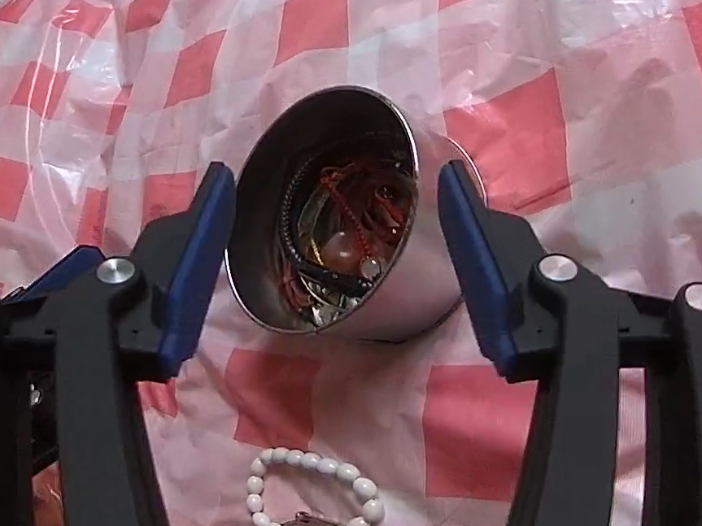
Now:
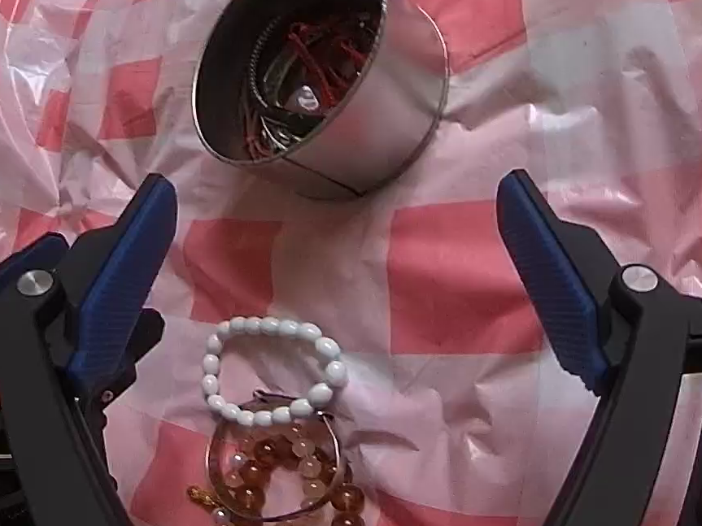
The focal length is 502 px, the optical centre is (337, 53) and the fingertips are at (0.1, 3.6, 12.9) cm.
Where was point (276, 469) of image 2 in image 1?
out of view
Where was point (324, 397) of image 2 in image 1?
out of view
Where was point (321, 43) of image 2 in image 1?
[355, 181]
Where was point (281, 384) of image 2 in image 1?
[321, 508]
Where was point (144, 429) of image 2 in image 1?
out of view
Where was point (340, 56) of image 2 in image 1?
[375, 201]
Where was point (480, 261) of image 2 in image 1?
[512, 423]
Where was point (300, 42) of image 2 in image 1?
[333, 188]
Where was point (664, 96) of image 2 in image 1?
out of view
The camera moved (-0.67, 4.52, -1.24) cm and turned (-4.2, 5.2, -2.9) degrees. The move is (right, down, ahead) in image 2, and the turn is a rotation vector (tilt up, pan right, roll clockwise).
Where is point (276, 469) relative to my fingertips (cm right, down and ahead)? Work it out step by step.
In image 1: out of view, so can't triangulate
Depth ≈ 14.3 cm
Right of the camera ≈ -2.4 cm
Down from the camera ≈ 16.1 cm
Offset = (right, down, depth) - fingertips = (-2.4, 16.1, 14.3) - (0.1, 3.6, 12.9) = (-2.5, 12.5, 1.4) cm
Between the fingers? no
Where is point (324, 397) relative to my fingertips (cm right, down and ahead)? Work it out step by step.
In image 1: out of view, so can't triangulate
Depth ≈ 14.6 cm
Right of the camera ≈ -0.5 cm
Down from the camera ≈ 12.1 cm
Offset = (right, down, depth) - fingertips = (-0.5, 12.1, 14.6) - (0.1, 3.6, 12.9) = (-0.6, 8.5, 1.7) cm
Between the fingers? no
